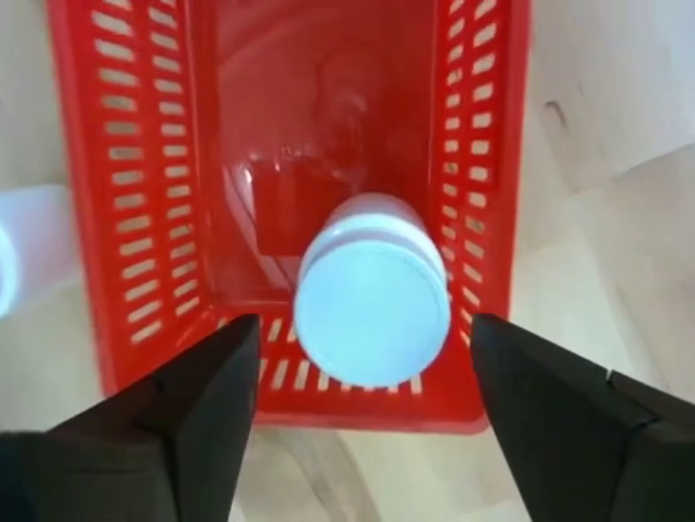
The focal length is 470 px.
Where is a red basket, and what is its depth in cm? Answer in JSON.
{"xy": [171, 103], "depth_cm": 16.3}
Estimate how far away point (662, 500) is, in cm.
5.4
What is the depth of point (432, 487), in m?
0.200
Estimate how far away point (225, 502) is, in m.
0.082
